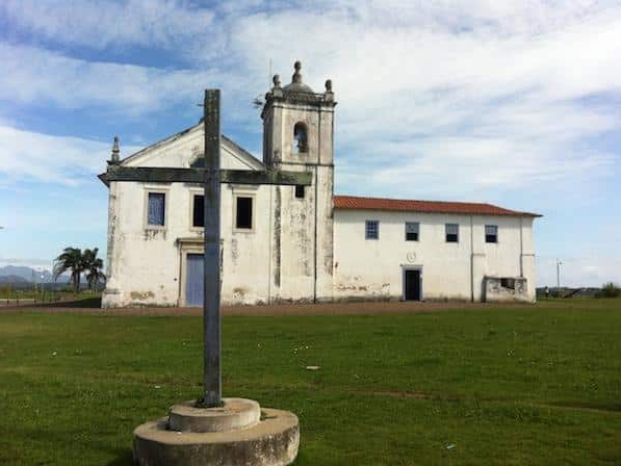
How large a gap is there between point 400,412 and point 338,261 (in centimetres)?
2364

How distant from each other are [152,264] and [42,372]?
678 inches

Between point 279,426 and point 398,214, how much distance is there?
27.2m

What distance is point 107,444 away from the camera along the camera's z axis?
5.72 metres

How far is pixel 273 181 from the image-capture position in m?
6.18

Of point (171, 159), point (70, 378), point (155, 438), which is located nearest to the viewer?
point (155, 438)

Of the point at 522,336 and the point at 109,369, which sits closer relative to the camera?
the point at 109,369

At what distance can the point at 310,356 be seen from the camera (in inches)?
446

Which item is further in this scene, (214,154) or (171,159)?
(171,159)

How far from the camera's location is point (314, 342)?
13297 mm

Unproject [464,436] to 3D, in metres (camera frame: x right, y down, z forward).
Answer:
(1.54, 2.03, 5.83)

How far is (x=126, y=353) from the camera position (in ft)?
39.6

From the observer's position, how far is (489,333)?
1433 centimetres

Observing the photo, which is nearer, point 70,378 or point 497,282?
point 70,378

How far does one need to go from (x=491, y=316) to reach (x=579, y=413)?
534 inches

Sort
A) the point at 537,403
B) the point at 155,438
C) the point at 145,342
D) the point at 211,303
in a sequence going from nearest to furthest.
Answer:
the point at 155,438 < the point at 211,303 < the point at 537,403 < the point at 145,342

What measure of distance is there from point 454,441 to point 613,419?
82.4 inches

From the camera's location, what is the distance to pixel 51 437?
5.98m

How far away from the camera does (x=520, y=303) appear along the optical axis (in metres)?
31.4

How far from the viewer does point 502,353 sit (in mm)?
11247

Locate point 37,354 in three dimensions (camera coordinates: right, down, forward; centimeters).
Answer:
(-558, 248, 1196)

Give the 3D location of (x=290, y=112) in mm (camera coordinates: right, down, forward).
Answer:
(-1036, -6298, 30610)

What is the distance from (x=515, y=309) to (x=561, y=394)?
1790 centimetres
